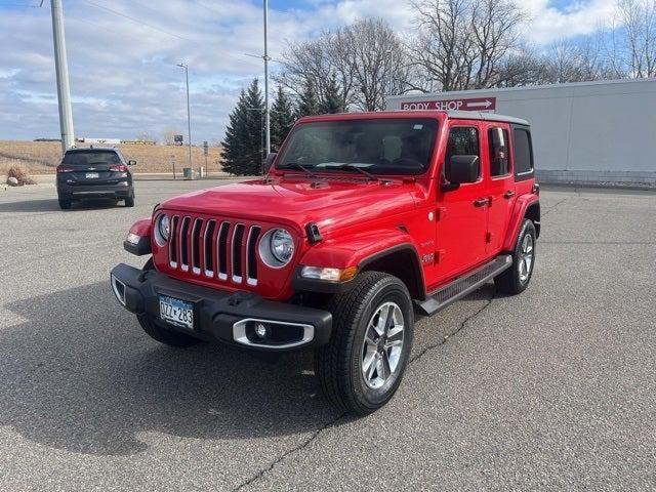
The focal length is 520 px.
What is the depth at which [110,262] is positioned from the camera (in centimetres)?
723

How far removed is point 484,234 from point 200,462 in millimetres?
3274

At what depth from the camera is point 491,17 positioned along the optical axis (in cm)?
4447

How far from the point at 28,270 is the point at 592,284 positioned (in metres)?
7.15

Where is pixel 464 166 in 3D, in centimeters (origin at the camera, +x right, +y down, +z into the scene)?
(98, -57, 374)

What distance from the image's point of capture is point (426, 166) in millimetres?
3984

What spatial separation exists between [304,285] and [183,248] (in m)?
1.04

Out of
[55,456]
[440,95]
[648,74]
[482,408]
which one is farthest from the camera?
[648,74]

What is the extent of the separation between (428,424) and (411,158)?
1.99 metres

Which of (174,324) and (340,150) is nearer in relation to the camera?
(174,324)

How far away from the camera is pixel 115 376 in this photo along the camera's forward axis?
3746mm

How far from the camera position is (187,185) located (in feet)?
85.2

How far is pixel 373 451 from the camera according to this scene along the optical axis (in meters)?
2.87

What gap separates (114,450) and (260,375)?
3.80 ft

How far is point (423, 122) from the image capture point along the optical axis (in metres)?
4.19

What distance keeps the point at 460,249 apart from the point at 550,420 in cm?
165

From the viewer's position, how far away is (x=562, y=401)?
3430 mm

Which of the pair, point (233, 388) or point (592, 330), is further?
point (592, 330)

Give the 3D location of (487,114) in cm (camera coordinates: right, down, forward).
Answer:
(157, -129, 513)

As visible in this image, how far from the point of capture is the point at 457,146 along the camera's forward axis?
14.2 ft

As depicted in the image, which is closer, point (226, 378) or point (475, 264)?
point (226, 378)

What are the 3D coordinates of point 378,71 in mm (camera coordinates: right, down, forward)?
(4371, -15055, 45000)

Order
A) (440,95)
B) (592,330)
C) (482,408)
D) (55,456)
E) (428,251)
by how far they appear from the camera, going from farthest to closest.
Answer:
1. (440,95)
2. (592,330)
3. (428,251)
4. (482,408)
5. (55,456)
